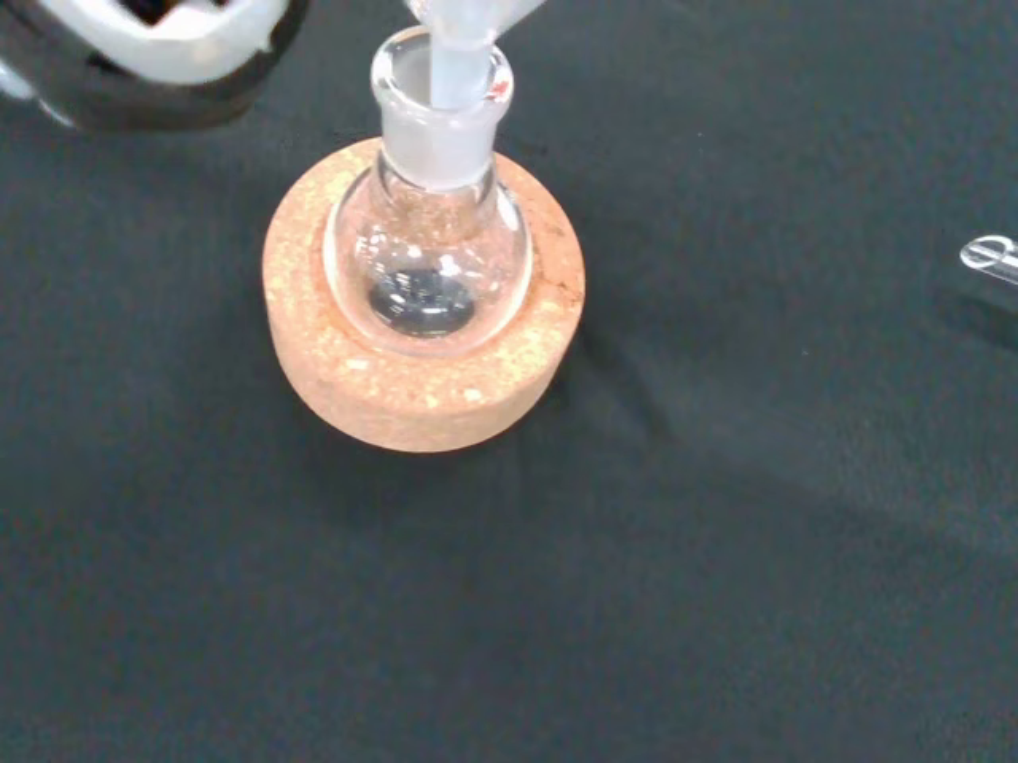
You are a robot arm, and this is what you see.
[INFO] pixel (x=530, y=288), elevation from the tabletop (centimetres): 3
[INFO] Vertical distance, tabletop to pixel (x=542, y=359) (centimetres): 3
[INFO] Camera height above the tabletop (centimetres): 24
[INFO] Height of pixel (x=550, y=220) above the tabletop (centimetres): 3
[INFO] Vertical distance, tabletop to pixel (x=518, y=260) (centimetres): 4
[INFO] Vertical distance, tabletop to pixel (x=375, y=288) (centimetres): 3
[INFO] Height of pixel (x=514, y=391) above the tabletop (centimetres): 3
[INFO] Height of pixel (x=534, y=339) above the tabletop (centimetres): 3
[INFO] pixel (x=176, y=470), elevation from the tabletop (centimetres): 0
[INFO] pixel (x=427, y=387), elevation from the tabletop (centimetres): 3
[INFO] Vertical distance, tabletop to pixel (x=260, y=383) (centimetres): 0
